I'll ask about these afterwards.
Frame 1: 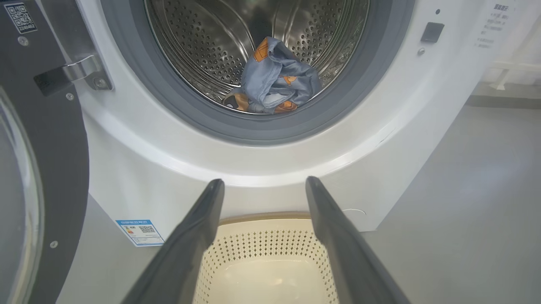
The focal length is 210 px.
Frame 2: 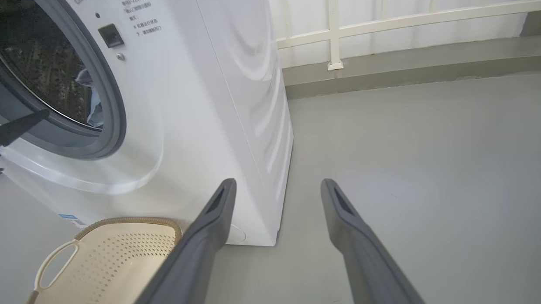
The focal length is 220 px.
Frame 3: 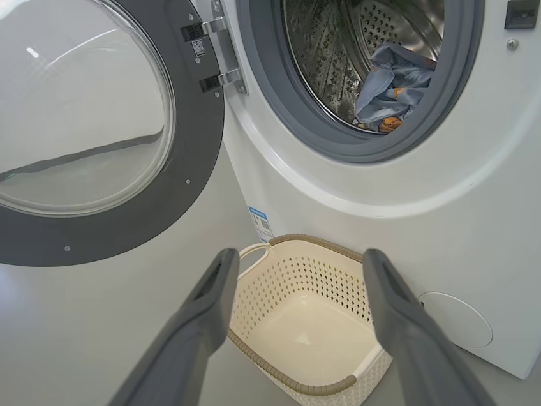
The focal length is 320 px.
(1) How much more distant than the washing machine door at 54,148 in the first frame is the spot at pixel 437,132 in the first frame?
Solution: 0.125 meters.
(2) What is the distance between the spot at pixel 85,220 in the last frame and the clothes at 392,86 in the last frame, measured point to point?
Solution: 0.478 meters.
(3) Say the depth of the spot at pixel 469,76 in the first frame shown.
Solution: 0.246 meters.
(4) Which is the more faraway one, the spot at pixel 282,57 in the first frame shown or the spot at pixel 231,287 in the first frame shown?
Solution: The spot at pixel 231,287 in the first frame shown.
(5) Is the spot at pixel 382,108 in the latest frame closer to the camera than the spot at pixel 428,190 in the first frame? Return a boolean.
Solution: True
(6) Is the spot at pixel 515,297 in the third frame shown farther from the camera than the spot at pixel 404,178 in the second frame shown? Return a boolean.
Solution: False
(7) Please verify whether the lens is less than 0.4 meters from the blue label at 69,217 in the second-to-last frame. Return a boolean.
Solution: False
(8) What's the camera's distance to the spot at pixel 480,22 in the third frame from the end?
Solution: 0.205 meters.
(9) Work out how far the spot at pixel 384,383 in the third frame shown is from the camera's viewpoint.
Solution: 0.425 meters.
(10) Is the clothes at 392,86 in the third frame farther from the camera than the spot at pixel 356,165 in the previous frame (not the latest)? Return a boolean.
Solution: False
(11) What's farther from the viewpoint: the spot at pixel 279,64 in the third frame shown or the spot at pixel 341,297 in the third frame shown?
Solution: The spot at pixel 341,297 in the third frame shown.
